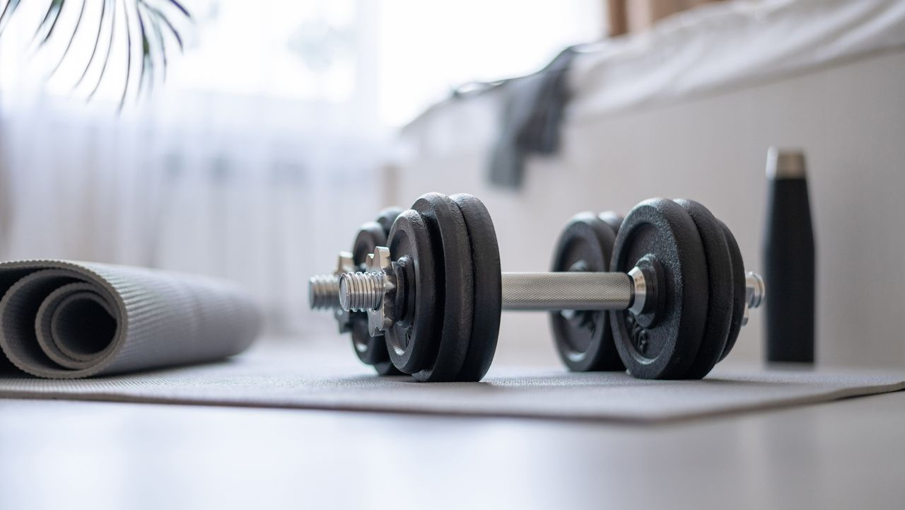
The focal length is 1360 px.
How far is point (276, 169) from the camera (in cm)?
254.6
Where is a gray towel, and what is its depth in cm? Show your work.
Position in the image: (529, 119)
Endpoints: (498, 184), (569, 47)
Span in the image = √((569 - 498)² + (184 - 47)²) = 154 px
Real span ≈ 24.6 cm
Distance from the camera = focal length × real span / span in the image = 1360 × 24.6 / 154 = 217.2 cm
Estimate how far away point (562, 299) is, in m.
1.216
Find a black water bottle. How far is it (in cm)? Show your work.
Position in the image: (789, 259)
Endpoints: (785, 151), (791, 361)
Span in the image = √((791 - 785)² + (361 - 151)²) = 210 px
Real span ≈ 25.0 cm
Distance from the camera = focal length × real span / span in the image = 1360 × 25.0 / 210 = 161.9 cm
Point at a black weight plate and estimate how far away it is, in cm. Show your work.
Position in the image: (481, 288)
Endpoints: (475, 197), (482, 377)
Span in the image = √((482 - 475)² + (377 - 197)²) = 180 px
Real span ≈ 14.8 cm
Distance from the camera = focal length × real span / span in the image = 1360 × 14.8 / 180 = 111.8 cm
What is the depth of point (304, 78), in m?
2.560
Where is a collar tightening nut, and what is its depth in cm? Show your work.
Position in the image: (372, 291)
Endpoints: (370, 334), (375, 247)
Span in the image = √((375 - 370)² + (334 - 247)²) = 87 px
Real span ≈ 7.4 cm
Distance from the camera = focal length × real span / span in the image = 1360 × 7.4 / 87 = 115.7 cm
